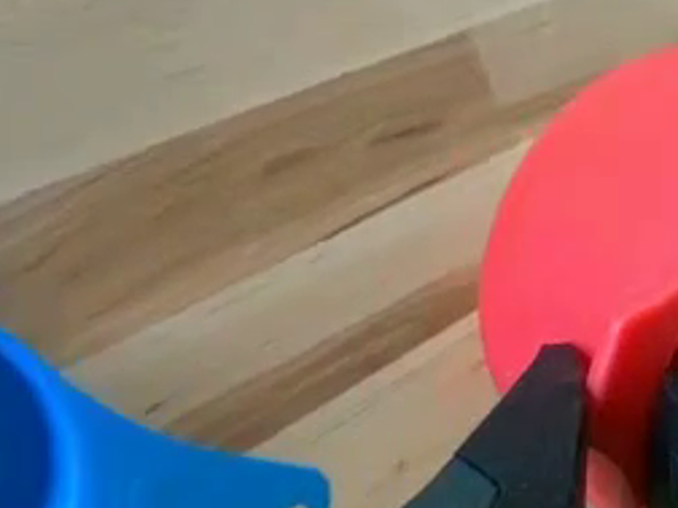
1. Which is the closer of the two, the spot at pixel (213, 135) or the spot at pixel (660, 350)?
the spot at pixel (660, 350)
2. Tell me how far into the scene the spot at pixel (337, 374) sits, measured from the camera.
about 27.3 cm
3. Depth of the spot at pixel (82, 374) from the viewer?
about 24.4 cm
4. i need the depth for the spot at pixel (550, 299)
about 10.2 cm
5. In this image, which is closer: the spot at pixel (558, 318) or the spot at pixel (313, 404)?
the spot at pixel (558, 318)
